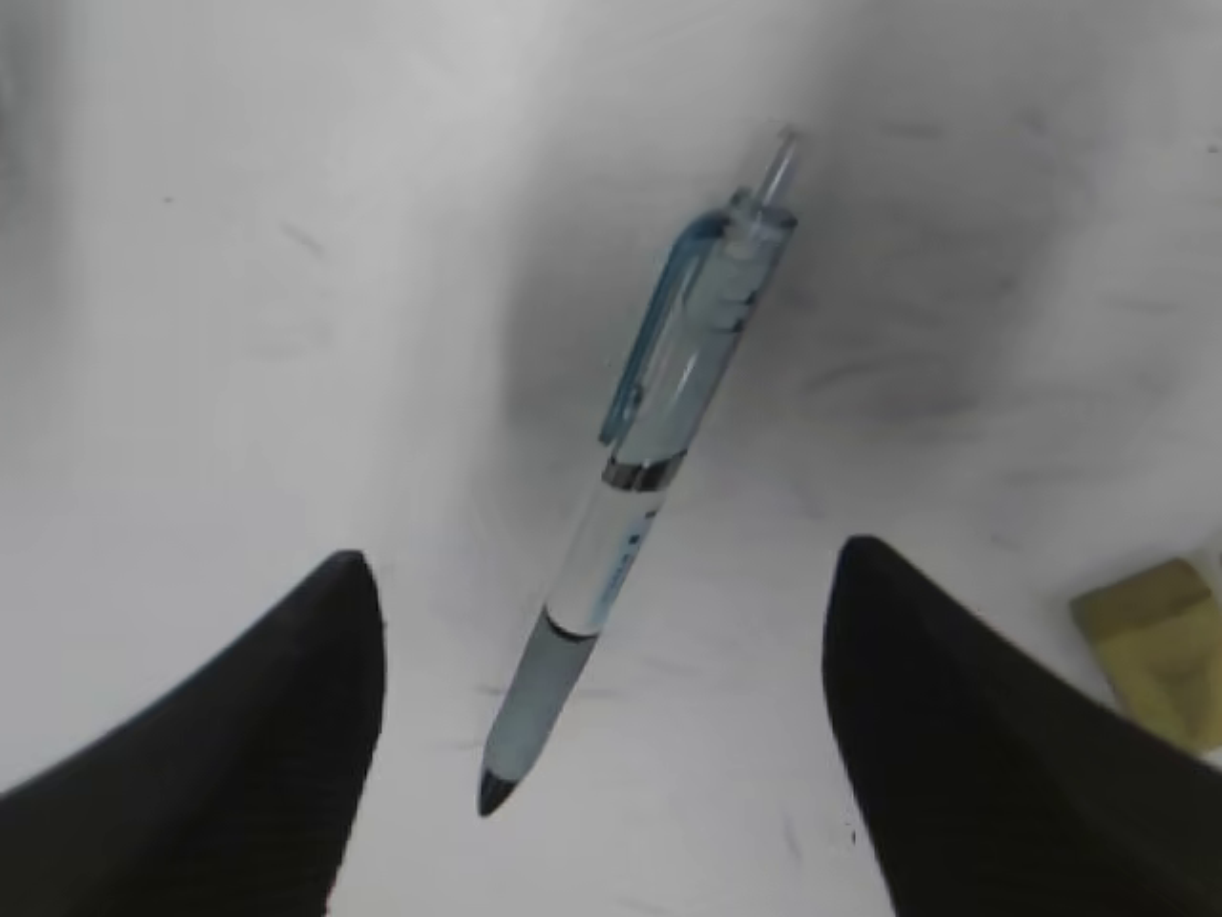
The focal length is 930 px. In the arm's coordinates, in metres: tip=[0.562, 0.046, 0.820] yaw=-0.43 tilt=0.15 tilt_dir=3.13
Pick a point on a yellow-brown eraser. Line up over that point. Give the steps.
Yellow-brown eraser: at (1152, 625)
Where the gripper would land: (639, 437)
Error right in the picture ≈ 0.090 m
Error up in the picture ≈ -0.027 m
Picture right, in the arm's axes = (cos(yaw), sin(yaw)) = (cos(-0.43), sin(-0.43)) = (0.909, -0.417)
Picture up, in the arm's axes = (-sin(yaw), cos(yaw)) = (0.417, 0.909)
Move = error right × picture right + error up × picture up = 0.090 × (0.909, -0.417) + (-0.027) × (0.417, 0.909) = (0.071, -0.062) m
Goal = tip + move = (0.562, 0.046) + (0.071, -0.062) = (0.633, -0.016) m
Distance to move = √(0.071² + (-0.062)²) = 0.094 m
Lined up already (within 0.02 m)? 0.094 ≥ 0.02, so no
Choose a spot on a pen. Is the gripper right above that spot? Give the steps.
Pen: at (718, 268)
Where the gripper would land: (639, 437)
Error right in the picture ≈ 0.012 m
Error up in the picture ≈ 0.031 m
Picture right, in the arm's axes = (cos(yaw), sin(yaw)) = (cos(-0.43), sin(-0.43)) = (0.909, -0.417)
Picture up, in the arm's axes = (-sin(yaw), cos(yaw)) = (0.417, 0.909)
Move = error right × picture right + error up × picture up = 0.012 × (0.909, -0.417) + 0.031 × (0.417, 0.909) = (0.024, 0.023) m
Goal = tip + move = (0.562, 0.046) + (0.024, 0.023) = (0.586, 0.069) m
Distance to move = √(0.024² + 0.023²) = 0.033 m
Lined up (within 0.02 m)? 0.033 ≥ 0.02, so no
